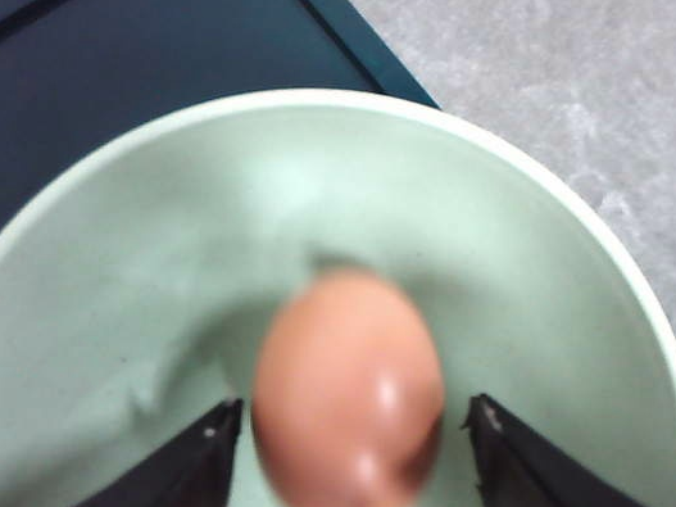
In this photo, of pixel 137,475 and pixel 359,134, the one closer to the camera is pixel 137,475.
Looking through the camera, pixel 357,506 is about 106 mm away.
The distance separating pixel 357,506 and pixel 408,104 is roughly 76 mm.
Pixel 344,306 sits 118 mm from the camera.
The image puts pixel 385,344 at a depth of 113 mm.
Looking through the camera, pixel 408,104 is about 114 mm away.
